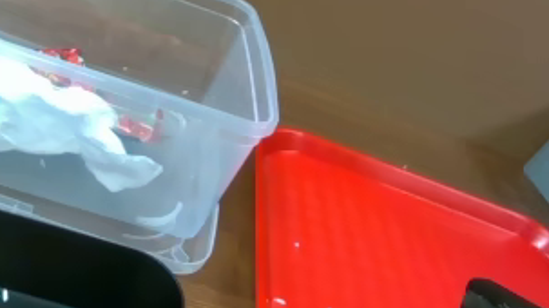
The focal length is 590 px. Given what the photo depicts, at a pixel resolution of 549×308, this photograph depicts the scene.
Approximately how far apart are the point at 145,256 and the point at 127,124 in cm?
6.7

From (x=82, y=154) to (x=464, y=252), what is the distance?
0.33m

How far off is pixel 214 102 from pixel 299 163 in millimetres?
99

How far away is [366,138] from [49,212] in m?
0.36

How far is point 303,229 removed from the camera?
0.43 metres

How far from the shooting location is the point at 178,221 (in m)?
0.34

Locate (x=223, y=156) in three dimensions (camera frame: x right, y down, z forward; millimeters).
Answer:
(-27, 1, 311)

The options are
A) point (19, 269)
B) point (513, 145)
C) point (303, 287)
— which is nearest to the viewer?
point (19, 269)

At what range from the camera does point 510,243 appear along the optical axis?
54.8 cm

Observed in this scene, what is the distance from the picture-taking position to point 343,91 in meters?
0.66

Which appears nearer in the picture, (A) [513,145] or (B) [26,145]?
(B) [26,145]

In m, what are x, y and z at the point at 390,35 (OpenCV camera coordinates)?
(0.118, -0.124, 0.629)

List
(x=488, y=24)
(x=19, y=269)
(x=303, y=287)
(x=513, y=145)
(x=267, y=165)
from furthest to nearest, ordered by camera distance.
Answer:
(x=513, y=145), (x=488, y=24), (x=267, y=165), (x=303, y=287), (x=19, y=269)

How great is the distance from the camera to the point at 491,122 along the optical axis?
0.70m

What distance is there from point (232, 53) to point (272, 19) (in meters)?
0.18

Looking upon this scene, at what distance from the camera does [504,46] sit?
648mm

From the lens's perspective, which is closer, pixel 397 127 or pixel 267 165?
pixel 267 165

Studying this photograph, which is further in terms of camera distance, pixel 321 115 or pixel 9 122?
pixel 321 115

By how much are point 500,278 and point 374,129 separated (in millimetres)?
193

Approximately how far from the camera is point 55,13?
1.418ft

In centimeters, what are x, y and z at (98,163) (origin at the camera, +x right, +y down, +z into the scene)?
(-9.5, 0.6, 31.1)

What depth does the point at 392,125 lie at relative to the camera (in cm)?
65.8

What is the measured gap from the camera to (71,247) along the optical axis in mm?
275
